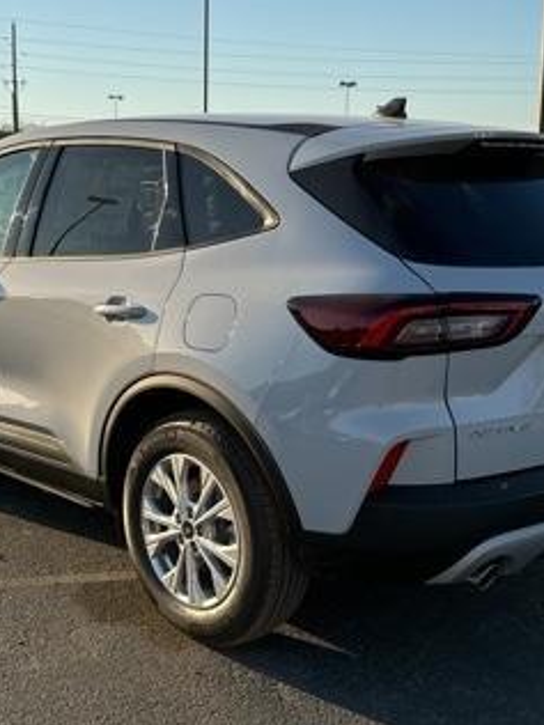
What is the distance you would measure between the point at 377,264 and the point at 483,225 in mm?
433

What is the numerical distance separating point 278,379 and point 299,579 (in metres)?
0.66

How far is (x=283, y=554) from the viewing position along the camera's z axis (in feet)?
11.2

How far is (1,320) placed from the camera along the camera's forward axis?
4.41m

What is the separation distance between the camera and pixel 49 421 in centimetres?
420

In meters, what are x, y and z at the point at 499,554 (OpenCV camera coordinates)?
(0.66, 0.56, 3.27)

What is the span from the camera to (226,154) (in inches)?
146

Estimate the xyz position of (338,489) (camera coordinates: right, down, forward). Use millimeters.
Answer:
(188, 363, 3187)

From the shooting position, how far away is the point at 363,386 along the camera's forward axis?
10.3ft

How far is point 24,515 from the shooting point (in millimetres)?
4988

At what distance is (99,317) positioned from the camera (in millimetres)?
3908

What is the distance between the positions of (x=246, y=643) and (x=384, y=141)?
1.69m

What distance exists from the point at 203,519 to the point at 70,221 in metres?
1.36

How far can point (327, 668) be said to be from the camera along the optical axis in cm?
359

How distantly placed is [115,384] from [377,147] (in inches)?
47.3

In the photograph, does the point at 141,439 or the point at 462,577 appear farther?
the point at 141,439

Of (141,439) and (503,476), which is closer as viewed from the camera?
(503,476)

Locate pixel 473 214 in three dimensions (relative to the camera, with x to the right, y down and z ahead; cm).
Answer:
(61, -45, 342)

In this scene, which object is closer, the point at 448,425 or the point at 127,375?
the point at 448,425

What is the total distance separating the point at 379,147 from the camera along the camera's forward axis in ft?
11.2

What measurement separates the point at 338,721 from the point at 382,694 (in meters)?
0.22
